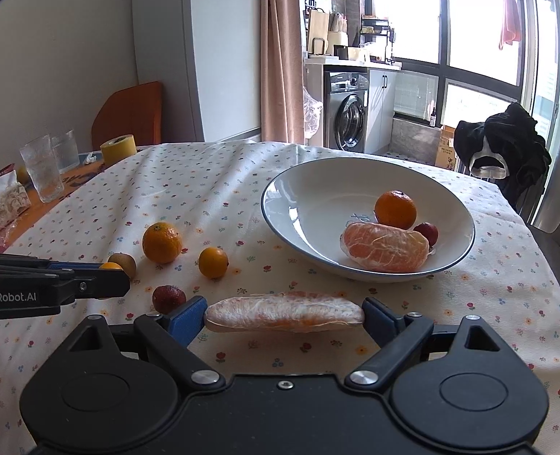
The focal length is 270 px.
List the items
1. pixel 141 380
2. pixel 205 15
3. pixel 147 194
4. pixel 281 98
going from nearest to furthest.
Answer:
1. pixel 141 380
2. pixel 147 194
3. pixel 205 15
4. pixel 281 98

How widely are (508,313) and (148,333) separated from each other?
254mm

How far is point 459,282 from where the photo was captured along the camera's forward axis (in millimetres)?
196

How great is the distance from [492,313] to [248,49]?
1.20m

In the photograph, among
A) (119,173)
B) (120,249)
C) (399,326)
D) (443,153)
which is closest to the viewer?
(399,326)

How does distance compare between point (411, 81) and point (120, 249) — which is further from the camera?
point (411, 81)

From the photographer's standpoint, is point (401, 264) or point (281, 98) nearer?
point (401, 264)

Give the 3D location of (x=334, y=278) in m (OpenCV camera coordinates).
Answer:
(0.044, 0.041, 0.212)

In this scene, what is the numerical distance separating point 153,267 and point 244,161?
0.23 m

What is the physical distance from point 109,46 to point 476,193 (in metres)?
1.52

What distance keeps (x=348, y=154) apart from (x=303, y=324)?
0.38m

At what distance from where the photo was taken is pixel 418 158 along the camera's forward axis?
2.42m

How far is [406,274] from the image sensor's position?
0.16m

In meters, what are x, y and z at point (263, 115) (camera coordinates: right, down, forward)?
(-0.076, -0.516, 1.167)

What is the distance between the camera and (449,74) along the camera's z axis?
1.85 metres

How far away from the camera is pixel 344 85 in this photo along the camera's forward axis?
5.108 ft

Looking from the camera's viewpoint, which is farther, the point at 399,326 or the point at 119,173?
the point at 119,173

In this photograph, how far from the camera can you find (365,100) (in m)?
1.83

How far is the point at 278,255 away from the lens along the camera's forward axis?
239mm

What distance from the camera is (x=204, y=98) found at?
3.013 ft

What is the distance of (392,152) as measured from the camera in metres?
2.53

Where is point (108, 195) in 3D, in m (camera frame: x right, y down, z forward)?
(-0.272, -0.053, 0.365)

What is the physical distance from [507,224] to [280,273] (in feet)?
1.00
